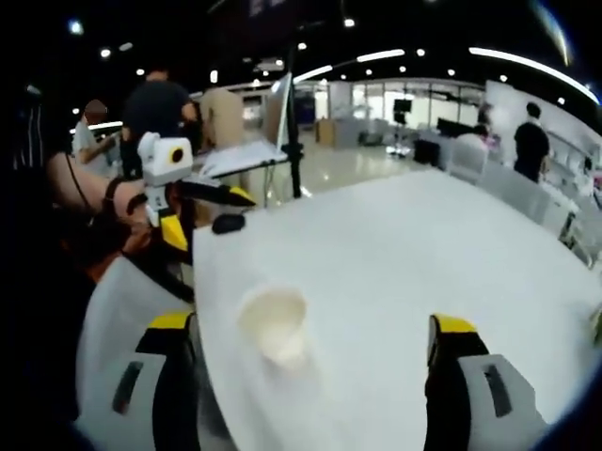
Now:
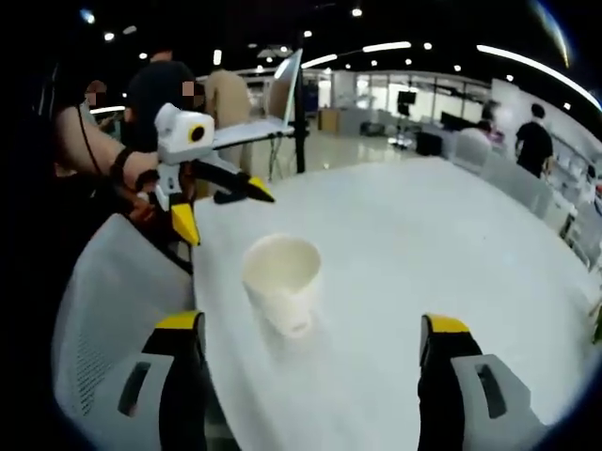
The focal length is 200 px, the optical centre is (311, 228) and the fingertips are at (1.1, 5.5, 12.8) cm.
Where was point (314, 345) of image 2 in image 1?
[314, 369]
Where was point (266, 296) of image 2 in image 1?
[262, 336]
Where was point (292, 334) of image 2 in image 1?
[290, 364]
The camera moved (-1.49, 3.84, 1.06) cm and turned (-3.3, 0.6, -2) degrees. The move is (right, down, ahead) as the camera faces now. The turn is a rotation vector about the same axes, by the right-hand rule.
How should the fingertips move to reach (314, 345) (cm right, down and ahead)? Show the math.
In image 1: (314, 369)
Lens distortion: too large to triangulate
Depth ≈ 20.6 cm
Right of the camera ≈ 0.3 cm
Down from the camera ≈ 13.7 cm
From the fingertips = (right, down, depth) - fingertips = (0.3, 13.7, 20.6) - (1.1, 5.5, 12.8) = (-0.8, 8.2, 7.8) cm
Between the fingers? no
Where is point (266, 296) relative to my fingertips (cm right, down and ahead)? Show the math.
In image 1: (262, 336)
Lens distortion: too large to triangulate
Depth ≈ 14.5 cm
Right of the camera ≈ -3.5 cm
Down from the camera ≈ 5.2 cm
From the fingertips = (right, down, depth) - fingertips = (-3.5, 5.2, 14.5) - (1.1, 5.5, 12.8) = (-4.6, -0.3, 1.7) cm
Between the fingers? no
